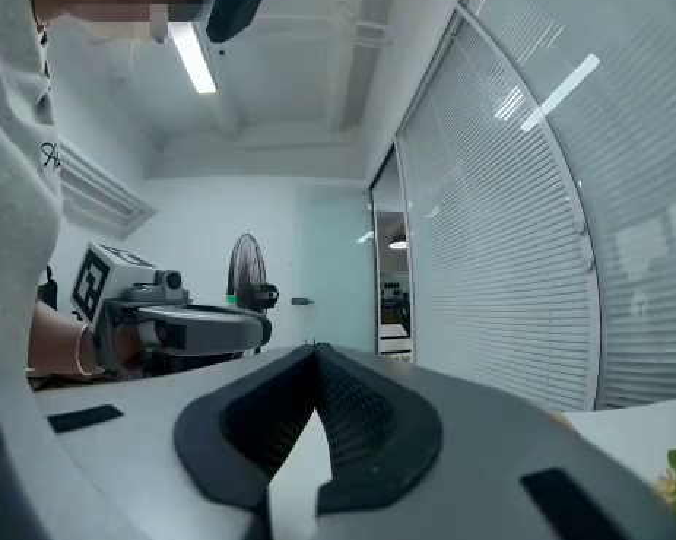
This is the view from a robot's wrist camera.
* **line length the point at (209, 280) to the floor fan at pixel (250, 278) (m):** 1.18
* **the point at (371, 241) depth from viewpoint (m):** 2.42
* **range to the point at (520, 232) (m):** 0.64
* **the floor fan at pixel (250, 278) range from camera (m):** 1.30
